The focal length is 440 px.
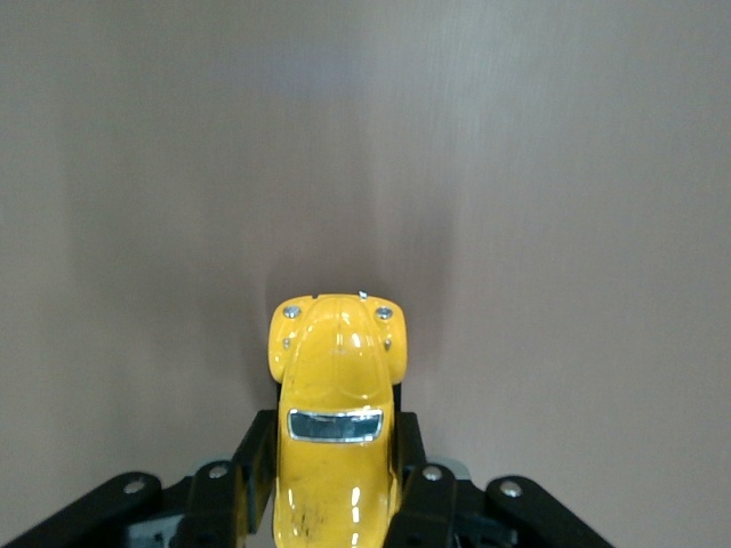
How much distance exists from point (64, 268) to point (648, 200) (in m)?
0.204

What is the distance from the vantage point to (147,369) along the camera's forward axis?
0.518ft

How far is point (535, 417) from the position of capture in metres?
0.159

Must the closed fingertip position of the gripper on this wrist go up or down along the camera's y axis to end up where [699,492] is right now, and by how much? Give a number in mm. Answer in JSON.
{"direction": "down", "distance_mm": 21}

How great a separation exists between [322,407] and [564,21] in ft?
0.480

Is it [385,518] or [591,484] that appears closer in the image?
[385,518]

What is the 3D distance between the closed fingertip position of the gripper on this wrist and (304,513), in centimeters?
3.7

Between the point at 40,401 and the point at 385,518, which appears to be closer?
the point at 385,518

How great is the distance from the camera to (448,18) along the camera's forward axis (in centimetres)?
14.4

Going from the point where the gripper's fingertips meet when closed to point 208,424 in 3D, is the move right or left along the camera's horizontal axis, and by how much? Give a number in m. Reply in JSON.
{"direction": "left", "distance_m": 0.047}

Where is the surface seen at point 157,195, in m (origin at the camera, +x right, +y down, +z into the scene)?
(-0.072, -0.027, 0.151)

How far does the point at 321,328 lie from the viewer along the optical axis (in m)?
0.136

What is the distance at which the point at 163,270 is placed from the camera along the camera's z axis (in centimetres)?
15.4

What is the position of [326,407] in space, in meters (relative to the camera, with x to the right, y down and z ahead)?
(-0.013, 0.039, 0.132)

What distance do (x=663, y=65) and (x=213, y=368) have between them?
0.185 meters

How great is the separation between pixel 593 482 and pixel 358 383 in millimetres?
102

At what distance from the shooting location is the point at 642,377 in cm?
15.8

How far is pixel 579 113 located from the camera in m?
0.147

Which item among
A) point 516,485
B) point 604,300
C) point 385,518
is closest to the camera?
point 516,485

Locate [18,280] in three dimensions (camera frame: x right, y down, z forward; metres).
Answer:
(-0.123, 0.002, 0.154)

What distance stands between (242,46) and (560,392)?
0.532ft

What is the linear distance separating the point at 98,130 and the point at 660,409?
0.221 metres

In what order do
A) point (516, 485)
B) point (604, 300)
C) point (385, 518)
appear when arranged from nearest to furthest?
point (516, 485), point (385, 518), point (604, 300)

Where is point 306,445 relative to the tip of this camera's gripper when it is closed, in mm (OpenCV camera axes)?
(-7, -10, -34)

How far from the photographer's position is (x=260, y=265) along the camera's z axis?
0.153 metres

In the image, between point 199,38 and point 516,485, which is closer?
point 516,485

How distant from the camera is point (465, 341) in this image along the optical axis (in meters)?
0.156
